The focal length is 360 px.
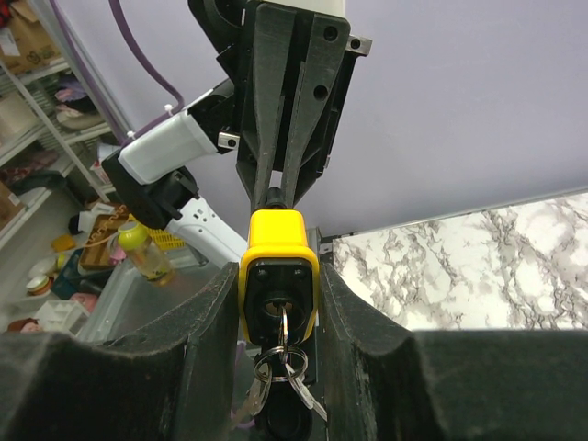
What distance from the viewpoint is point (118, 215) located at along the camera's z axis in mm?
2228

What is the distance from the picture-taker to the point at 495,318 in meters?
0.592

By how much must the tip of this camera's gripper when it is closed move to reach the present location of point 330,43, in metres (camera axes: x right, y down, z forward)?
(0.025, -0.119, 0.051)

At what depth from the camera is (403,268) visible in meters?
0.724

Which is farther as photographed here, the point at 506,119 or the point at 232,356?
the point at 506,119

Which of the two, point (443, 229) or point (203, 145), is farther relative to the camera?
point (443, 229)

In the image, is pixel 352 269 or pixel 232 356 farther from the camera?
pixel 352 269

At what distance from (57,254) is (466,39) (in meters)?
2.686

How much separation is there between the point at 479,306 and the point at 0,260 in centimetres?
260.3

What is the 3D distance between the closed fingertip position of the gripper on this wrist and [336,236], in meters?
0.729

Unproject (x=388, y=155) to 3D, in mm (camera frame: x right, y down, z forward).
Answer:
(193, -140, 759)

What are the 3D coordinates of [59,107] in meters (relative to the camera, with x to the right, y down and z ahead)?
(-1.408, -0.680, 2.117)

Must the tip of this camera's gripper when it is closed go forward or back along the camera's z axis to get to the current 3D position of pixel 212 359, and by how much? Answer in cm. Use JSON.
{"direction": "back", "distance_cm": 5.7}

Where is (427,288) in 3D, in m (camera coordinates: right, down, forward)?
(0.246, 0.123, 0.674)

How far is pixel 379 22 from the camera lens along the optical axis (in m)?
0.598

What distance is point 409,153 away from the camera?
29.71 inches

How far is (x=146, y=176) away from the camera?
1.600 ft

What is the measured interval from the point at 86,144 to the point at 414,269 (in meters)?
2.327

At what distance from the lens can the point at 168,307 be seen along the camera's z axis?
32.92 inches

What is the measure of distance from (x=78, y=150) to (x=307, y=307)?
2.601m

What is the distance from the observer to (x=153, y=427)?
6.2cm

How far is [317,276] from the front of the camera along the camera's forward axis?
130mm

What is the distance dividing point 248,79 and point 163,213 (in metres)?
0.363

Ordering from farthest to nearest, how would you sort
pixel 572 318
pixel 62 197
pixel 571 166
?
pixel 62 197
pixel 571 166
pixel 572 318

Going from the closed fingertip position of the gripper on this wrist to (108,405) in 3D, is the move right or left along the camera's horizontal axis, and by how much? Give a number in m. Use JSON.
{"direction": "left", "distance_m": 0.020}

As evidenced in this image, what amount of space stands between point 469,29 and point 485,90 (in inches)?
4.65

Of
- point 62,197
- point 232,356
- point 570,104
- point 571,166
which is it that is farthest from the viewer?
point 62,197
